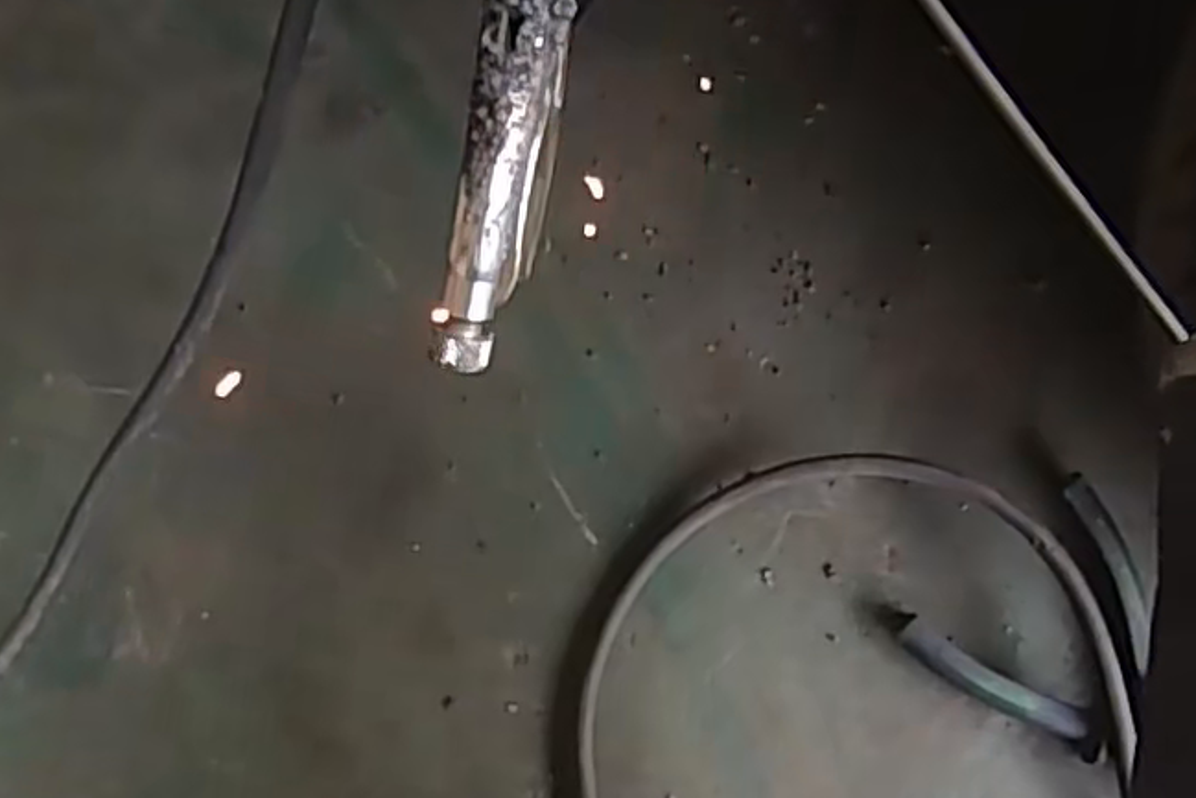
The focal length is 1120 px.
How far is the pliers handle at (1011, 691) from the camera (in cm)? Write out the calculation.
Opposite edges: (895, 630), (1101, 745)
Actual size ≈ 11.0 cm
Size in the image = sqrt((1101 - 895)^2 + (745 - 630)^2) = 236 px
Distance = focal length * actual size / size in the image = 1120 * 11.0 / 236 = 52.2 cm
